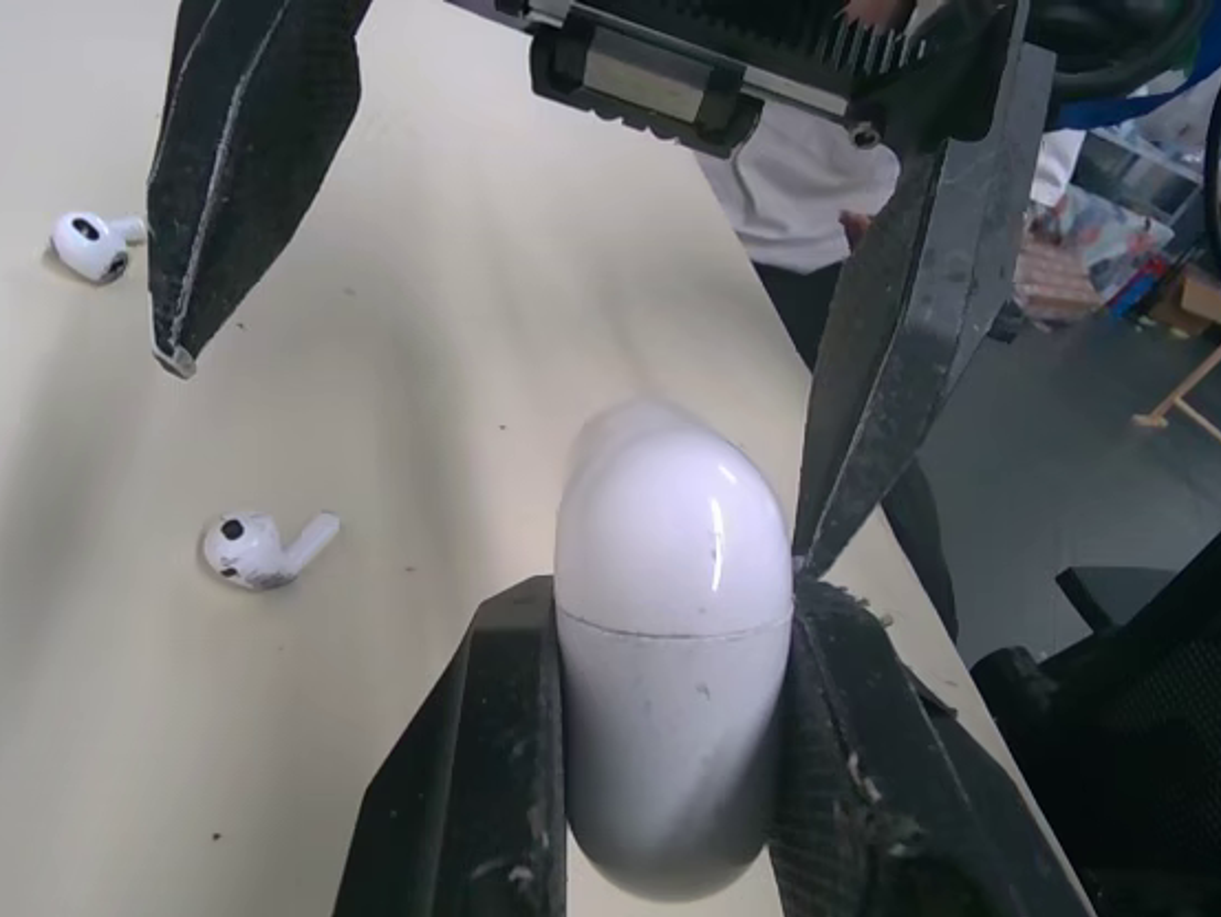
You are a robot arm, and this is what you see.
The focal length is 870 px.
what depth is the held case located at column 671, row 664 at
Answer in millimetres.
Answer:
It's 68 mm away.
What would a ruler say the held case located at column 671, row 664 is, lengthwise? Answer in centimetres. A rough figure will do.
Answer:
Maybe 4 cm.
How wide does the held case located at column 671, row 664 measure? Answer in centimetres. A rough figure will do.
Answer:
Maybe 2 cm.
